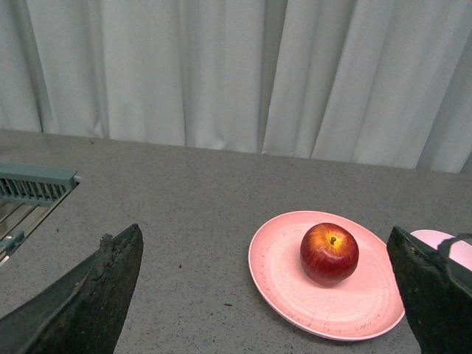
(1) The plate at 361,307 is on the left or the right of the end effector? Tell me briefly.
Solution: The plate at 361,307 is positioned to the gripper's right.
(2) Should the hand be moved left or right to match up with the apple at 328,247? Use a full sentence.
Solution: Compared with the jaws, the apple at 328,247 is off to the right.
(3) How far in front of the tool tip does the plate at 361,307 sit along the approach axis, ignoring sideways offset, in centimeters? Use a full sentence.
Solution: Only counting the approach direction, the plate at 361,307 is forward of the fingertip plane by 17.7 centimeters.
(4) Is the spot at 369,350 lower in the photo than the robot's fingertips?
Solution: Yes.
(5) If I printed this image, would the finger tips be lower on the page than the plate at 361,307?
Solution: No.
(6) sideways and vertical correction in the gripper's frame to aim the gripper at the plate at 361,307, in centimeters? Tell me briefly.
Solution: It's 16.0 centimeters right and 27.8 centimeters down.
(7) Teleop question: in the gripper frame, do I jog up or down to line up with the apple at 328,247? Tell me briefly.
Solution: The gripper should go down.
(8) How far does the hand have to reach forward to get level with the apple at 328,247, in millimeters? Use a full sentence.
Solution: The forward offset of the apple at 328,247 from the gripper's fingertips along the gripper's pointing direction is 213 millimeters.
